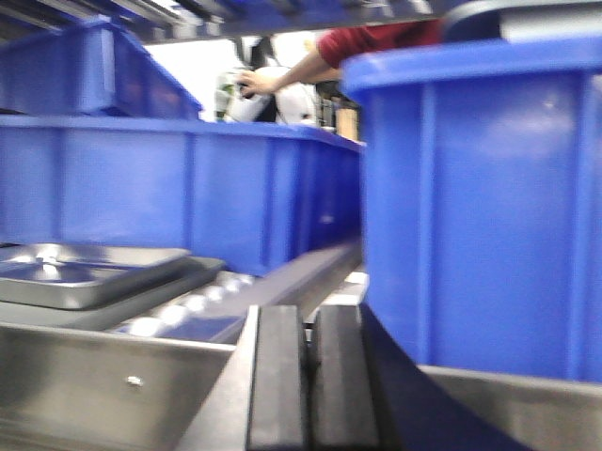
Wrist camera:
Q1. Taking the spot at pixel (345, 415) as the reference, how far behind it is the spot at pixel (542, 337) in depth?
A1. 150 mm

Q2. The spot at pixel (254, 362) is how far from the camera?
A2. 91 mm

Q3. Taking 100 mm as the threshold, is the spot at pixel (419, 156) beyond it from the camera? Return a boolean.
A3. true

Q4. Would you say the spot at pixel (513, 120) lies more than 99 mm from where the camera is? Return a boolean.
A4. true

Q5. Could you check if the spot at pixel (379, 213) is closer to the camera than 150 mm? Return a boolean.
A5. false

